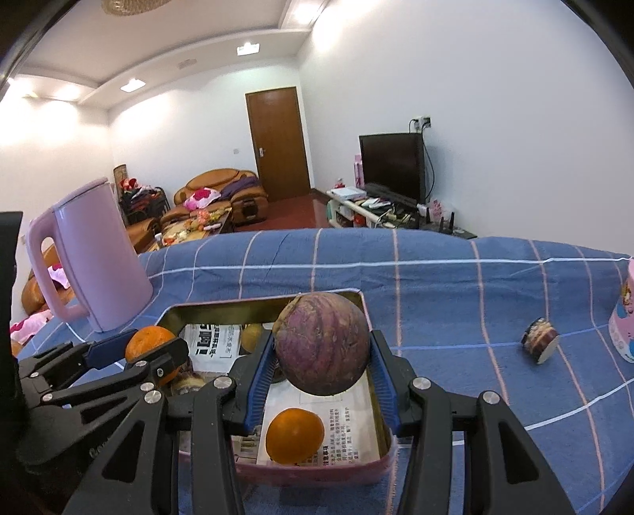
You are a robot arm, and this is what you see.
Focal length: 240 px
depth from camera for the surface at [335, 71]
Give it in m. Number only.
2.07
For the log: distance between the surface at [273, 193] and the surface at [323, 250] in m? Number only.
4.11
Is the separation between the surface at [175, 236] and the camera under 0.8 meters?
no
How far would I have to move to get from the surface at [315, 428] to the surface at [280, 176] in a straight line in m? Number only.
4.29
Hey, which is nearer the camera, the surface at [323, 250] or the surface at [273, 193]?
surface at [323, 250]
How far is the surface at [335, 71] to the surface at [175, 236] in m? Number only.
2.43
